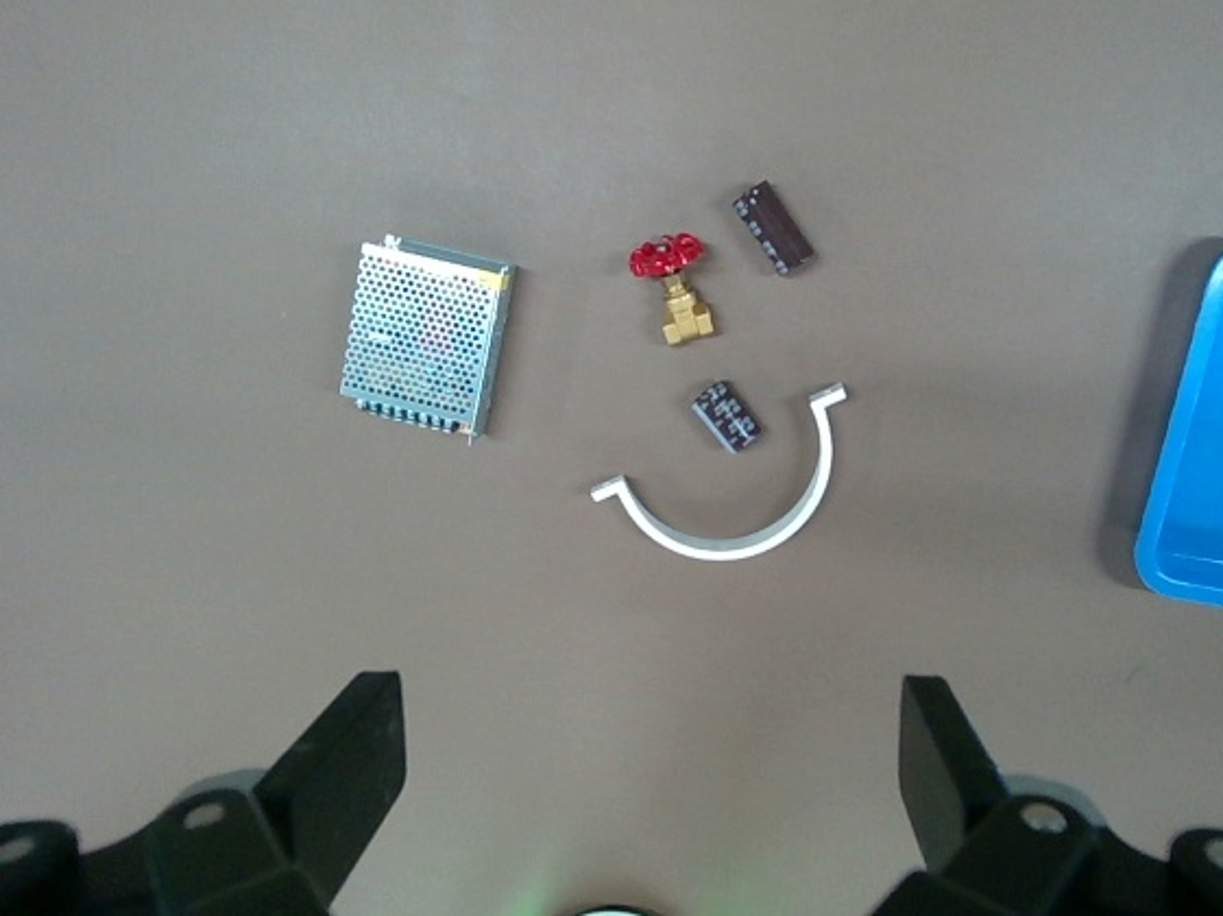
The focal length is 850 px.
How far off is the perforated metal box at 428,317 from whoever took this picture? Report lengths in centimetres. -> Its depth is about 59.4 cm.
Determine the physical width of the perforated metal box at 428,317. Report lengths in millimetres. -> Around 105 mm, I'd say.
